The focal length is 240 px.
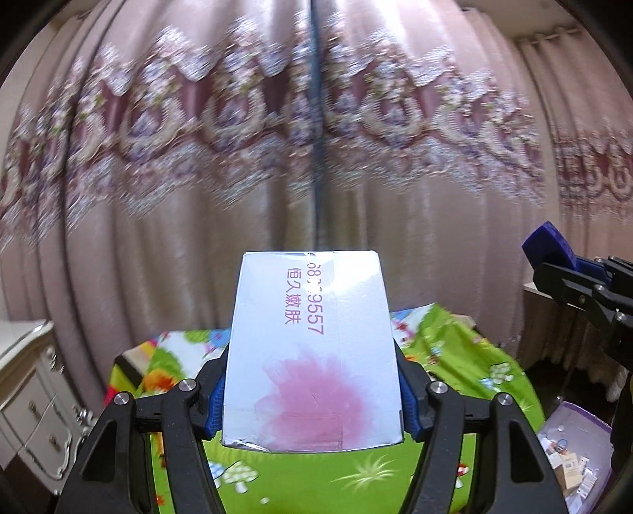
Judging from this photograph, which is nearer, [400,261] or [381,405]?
[381,405]

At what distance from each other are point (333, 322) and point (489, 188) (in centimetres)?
96.7

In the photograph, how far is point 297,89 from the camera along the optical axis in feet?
1.655

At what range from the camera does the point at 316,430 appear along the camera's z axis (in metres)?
0.073

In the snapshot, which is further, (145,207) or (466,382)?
(145,207)

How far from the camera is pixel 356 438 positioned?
0.231 feet

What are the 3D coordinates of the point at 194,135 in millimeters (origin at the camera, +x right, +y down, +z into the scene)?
(-350, -406, 577)

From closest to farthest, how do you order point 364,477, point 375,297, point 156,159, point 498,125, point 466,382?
point 375,297, point 364,477, point 466,382, point 156,159, point 498,125

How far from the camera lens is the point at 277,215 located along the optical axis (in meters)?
0.645

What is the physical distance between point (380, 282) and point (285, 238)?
0.540 meters

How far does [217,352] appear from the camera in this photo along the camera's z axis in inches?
24.83

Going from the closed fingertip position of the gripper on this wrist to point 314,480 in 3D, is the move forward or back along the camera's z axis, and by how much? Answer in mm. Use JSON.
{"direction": "forward", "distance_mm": 141}

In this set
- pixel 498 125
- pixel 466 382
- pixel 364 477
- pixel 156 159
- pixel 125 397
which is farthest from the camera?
pixel 498 125

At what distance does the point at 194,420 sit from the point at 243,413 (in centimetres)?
1.9

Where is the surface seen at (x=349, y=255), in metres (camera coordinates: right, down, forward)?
(0.017, -0.008, 0.115)

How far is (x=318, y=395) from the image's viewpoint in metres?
0.080

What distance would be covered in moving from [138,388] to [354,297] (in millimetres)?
516

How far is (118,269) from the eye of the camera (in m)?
0.519

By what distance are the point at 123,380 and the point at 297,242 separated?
1.755ft

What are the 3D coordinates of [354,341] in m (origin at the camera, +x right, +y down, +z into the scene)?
(0.016, 0.027, 0.091)

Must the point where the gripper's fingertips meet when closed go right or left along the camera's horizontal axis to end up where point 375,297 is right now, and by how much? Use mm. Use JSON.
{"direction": "right", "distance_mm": 27}

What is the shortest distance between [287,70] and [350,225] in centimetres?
50.4

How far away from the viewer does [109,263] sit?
19.88 inches

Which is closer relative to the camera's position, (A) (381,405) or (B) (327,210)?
(A) (381,405)

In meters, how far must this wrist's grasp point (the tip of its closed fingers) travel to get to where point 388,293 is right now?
0.710

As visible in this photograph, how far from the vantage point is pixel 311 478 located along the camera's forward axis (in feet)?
0.901

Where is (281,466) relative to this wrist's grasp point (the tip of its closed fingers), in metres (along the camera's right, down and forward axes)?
(-0.050, 0.277, 0.168)
